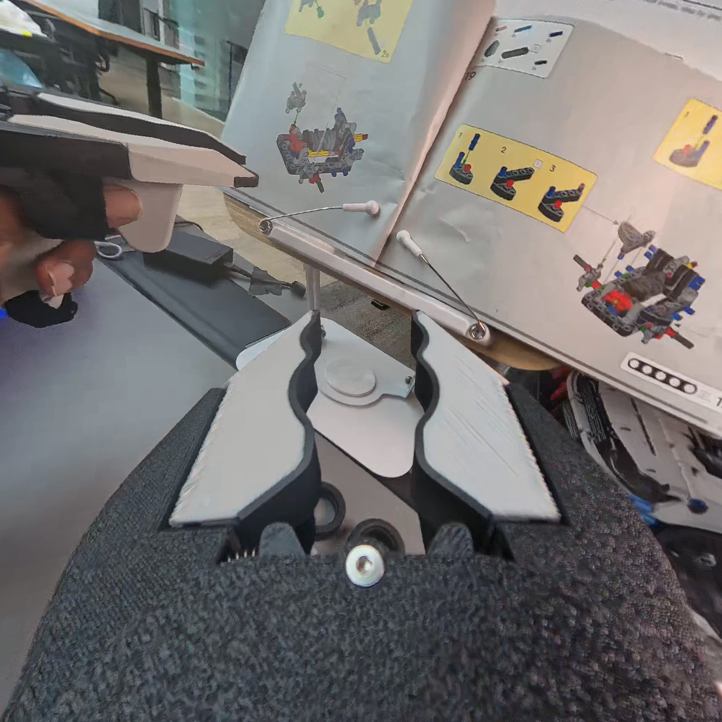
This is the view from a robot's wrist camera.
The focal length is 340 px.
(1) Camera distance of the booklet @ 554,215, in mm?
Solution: ~212 millimetres
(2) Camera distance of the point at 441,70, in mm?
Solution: ~225 millimetres
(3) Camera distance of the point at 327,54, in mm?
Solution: ~261 millimetres
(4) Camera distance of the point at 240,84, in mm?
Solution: ~304 millimetres
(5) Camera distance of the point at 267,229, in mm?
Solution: ~285 millimetres
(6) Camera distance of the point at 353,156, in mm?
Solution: ~261 millimetres
